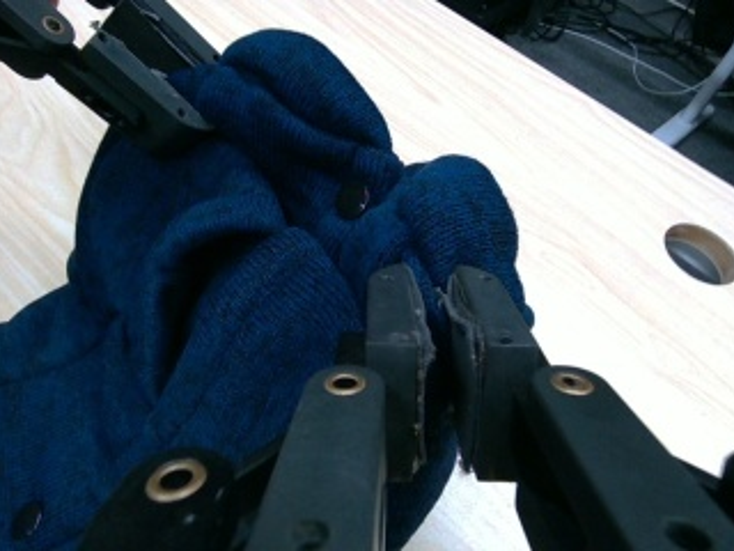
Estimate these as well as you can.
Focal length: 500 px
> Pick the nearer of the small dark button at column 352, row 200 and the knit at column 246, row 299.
The knit
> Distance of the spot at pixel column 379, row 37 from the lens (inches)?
16.4 inches
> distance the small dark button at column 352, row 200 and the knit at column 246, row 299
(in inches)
1.7 inches
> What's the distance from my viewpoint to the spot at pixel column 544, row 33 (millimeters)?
1780 millimeters
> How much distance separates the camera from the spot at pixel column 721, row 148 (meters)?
1.504 meters
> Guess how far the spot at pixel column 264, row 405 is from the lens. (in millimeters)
118 millimeters
